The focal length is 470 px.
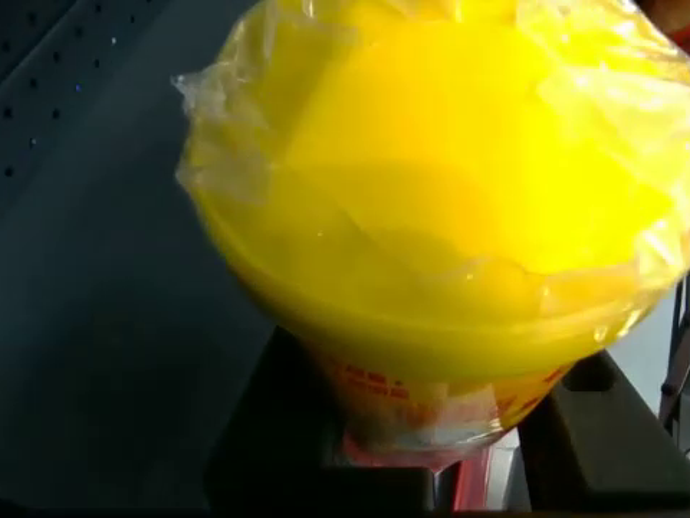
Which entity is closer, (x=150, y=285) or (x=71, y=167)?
(x=150, y=285)

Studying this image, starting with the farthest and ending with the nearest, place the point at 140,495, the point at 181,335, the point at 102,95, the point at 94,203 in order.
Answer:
the point at 102,95 > the point at 94,203 > the point at 181,335 > the point at 140,495

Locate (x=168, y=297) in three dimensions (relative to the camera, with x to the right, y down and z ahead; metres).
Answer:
(-0.099, 0.022, 0.277)

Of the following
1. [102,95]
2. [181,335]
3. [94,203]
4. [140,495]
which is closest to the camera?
[140,495]

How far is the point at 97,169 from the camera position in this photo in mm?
322

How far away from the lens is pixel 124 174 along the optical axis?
31.9cm

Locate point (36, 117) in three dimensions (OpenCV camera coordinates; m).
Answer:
(-0.192, -0.089, 0.316)

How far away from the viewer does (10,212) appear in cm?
30.7

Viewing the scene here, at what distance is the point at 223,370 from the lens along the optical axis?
0.844 feet

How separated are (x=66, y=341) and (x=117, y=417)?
0.054m

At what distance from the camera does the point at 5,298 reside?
0.920 ft

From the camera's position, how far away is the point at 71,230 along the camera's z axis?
300 mm

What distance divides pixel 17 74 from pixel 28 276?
12.1cm

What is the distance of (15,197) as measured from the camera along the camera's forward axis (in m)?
0.311

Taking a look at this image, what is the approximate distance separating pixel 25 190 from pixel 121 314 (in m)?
0.114

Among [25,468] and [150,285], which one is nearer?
[25,468]

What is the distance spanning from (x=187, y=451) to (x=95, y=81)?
0.875 feet

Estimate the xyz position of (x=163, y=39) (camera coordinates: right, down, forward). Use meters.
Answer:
(-0.140, -0.170, 0.383)

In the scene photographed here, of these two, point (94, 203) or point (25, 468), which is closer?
point (25, 468)

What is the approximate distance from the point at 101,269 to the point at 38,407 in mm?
79

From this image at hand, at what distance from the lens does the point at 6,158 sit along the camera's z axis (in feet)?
0.991

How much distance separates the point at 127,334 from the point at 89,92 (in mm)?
188

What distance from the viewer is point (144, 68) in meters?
0.367
